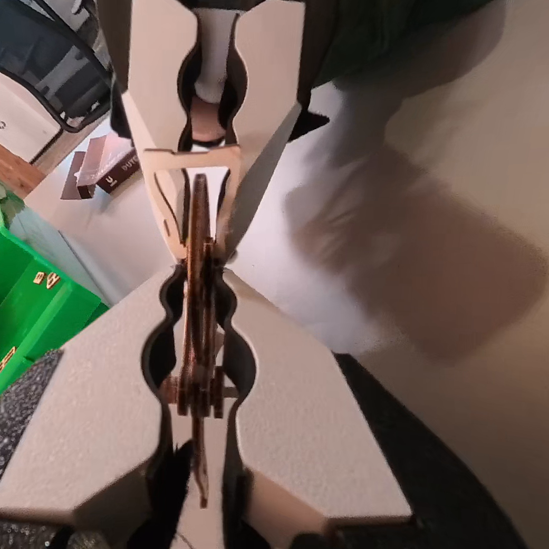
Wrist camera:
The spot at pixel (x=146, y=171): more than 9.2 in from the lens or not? No
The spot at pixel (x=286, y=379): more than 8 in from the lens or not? No
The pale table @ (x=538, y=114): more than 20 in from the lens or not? No
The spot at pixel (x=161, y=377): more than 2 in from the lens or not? Yes
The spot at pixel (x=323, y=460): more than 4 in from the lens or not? No
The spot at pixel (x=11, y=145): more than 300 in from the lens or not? No
